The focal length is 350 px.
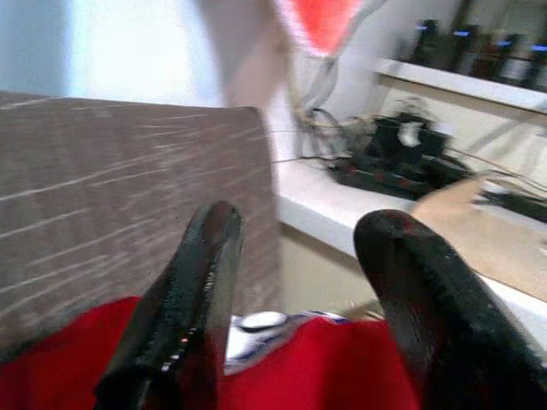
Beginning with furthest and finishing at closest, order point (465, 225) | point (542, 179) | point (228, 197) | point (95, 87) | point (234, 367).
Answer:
point (542, 179), point (465, 225), point (228, 197), point (95, 87), point (234, 367)

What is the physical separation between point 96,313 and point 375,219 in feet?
0.61

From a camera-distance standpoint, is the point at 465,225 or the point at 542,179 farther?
the point at 542,179

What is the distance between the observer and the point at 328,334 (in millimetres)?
202

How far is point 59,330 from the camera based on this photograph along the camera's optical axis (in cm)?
20.3

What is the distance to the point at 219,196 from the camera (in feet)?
1.18

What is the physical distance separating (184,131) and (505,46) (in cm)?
84.7

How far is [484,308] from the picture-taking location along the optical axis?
0.06 metres

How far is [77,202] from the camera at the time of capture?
0.773ft

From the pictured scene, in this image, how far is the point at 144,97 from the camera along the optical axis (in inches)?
12.95

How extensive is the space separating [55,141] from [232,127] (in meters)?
0.18

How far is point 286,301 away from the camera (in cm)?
49.1

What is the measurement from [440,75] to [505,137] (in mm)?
204

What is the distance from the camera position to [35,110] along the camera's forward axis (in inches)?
8.47

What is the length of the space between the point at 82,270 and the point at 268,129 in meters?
0.26

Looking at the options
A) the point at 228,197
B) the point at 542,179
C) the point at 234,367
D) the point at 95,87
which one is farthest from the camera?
the point at 542,179

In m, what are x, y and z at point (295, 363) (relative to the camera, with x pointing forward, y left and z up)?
(0.185, -0.012, -0.088)

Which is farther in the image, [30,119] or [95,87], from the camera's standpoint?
[95,87]

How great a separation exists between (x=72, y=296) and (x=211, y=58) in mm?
273

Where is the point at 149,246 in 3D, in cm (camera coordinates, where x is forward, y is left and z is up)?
(29.0, 10.5, -4.0)

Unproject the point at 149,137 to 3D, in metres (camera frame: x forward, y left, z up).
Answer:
(0.290, 0.105, 0.051)

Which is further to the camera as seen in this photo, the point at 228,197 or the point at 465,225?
the point at 465,225

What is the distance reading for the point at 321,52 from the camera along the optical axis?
344mm
